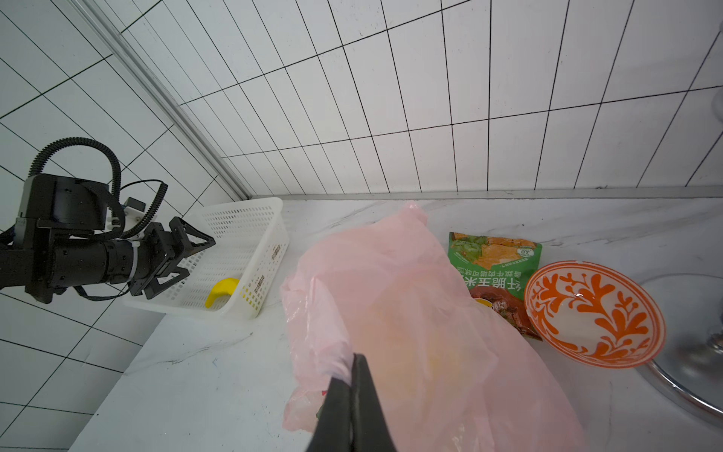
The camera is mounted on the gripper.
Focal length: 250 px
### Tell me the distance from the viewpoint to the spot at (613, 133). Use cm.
approximately 36.7 cm

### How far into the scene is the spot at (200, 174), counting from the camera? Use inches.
approximately 29.8 in

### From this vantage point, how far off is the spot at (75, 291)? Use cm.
approximately 53.5 cm

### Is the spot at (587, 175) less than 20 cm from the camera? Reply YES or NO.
NO

